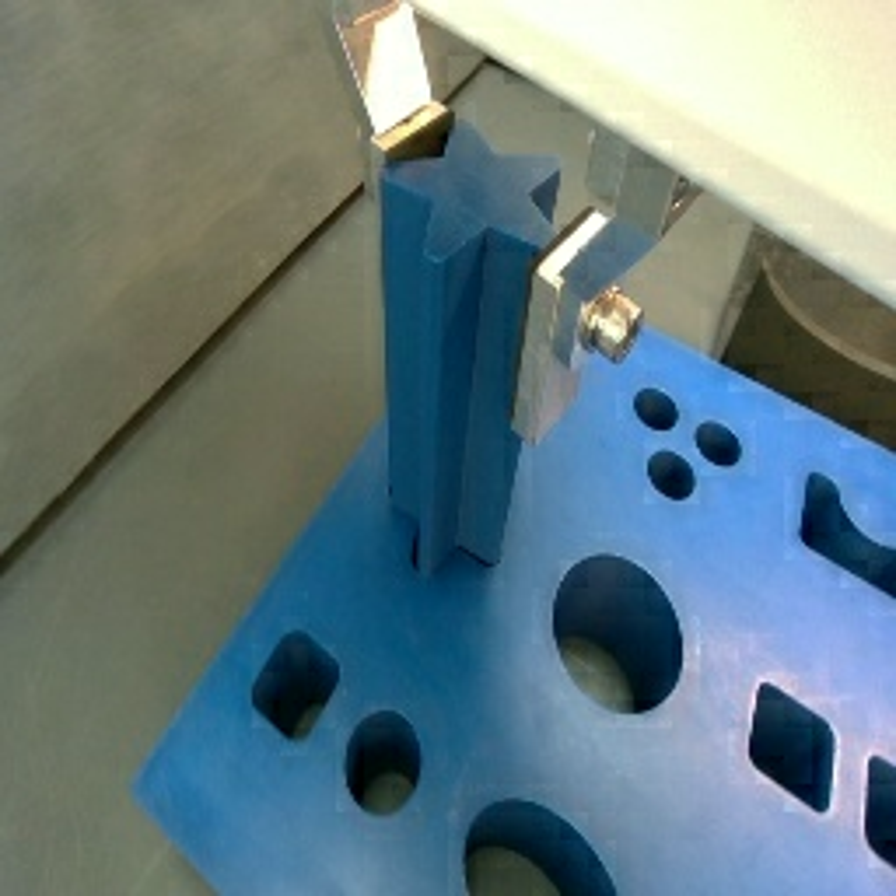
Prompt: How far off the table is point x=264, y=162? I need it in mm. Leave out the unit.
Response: 39

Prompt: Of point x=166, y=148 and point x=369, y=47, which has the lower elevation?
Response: point x=166, y=148

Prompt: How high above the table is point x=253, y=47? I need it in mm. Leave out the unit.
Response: 74

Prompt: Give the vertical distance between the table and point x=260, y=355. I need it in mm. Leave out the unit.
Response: 0

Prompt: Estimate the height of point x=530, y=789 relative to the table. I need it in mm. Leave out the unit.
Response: 50

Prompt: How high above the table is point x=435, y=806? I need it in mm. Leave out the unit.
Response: 50

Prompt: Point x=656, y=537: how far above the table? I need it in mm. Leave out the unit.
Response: 49

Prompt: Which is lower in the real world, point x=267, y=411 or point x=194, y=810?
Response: point x=267, y=411

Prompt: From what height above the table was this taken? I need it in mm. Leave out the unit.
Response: 217

